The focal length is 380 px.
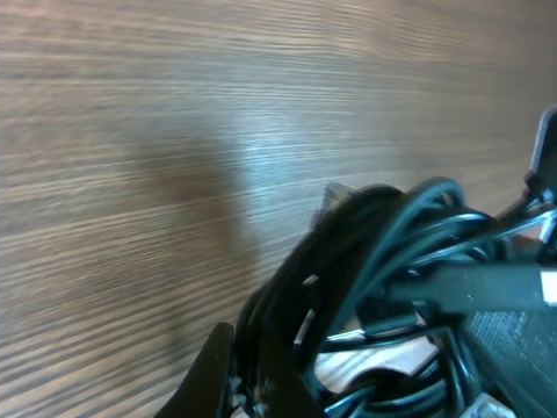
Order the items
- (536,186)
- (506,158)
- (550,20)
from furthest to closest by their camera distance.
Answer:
(550,20) > (506,158) > (536,186)

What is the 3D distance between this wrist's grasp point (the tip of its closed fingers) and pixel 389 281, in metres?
0.05

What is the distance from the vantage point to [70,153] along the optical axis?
16.4 centimetres

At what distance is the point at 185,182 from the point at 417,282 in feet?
0.43

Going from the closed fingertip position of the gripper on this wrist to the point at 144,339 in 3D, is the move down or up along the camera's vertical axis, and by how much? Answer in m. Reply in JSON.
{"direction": "down", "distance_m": 0.035}

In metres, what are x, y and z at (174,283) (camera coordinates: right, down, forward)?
(-0.057, 0.041, 0.202)

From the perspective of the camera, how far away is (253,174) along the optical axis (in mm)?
232

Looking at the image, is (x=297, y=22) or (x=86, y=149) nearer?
(x=86, y=149)

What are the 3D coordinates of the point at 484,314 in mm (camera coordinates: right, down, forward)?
(64, 33, 123)

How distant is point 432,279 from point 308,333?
0.145ft

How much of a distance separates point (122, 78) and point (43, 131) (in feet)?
0.15

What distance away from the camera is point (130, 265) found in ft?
0.61

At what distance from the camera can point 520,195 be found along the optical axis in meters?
0.52

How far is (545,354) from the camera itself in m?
0.13

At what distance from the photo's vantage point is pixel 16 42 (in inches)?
5.83

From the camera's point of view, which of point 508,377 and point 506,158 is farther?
point 506,158

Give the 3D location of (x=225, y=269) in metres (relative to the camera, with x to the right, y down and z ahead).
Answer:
(-0.032, 0.036, 0.223)

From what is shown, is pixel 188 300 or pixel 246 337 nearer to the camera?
pixel 246 337

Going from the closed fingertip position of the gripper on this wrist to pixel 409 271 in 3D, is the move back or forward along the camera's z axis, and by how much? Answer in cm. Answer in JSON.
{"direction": "forward", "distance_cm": 2.6}

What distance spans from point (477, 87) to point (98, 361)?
43.9 cm

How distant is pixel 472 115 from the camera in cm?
41.7

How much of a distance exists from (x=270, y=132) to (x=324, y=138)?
4.9cm

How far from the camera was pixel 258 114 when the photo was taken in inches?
9.15

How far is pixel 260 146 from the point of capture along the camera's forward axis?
9.26 inches

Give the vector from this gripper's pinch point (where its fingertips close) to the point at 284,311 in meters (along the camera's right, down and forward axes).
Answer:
(0.011, -0.006, 0.010)

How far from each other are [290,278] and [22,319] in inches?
5.05

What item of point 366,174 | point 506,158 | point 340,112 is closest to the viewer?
point 340,112
